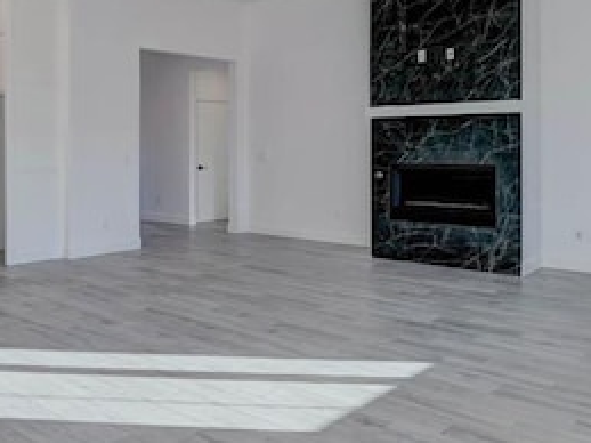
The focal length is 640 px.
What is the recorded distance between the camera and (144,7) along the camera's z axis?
7.76 metres

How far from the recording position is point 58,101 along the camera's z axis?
7066 millimetres

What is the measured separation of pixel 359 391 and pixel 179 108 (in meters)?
7.90

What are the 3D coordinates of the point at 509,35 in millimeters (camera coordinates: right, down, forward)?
(2105, -1883, 6497)

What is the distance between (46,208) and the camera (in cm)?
710

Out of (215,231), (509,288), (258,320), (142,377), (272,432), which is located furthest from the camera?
(215,231)

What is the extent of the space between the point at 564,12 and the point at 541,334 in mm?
3720

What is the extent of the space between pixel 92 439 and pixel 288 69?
6836 mm

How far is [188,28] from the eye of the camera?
27.5 feet

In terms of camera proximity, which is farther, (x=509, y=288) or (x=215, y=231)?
(x=215, y=231)

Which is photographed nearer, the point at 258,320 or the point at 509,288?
the point at 258,320

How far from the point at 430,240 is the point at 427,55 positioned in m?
2.03

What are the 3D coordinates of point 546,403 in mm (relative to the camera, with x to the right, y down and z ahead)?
(1233, 885, 3504)

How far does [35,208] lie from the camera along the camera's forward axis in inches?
274

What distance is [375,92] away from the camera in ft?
24.9

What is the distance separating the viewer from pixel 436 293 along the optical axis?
5896 mm

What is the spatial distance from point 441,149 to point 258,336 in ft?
11.7

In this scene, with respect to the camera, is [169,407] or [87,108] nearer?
[169,407]

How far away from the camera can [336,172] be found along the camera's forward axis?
28.3ft

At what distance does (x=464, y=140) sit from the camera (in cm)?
695

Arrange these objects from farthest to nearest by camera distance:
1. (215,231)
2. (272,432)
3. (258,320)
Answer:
1. (215,231)
2. (258,320)
3. (272,432)

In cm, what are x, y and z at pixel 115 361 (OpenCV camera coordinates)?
(-111, 83, 391)

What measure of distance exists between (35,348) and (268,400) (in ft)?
5.50
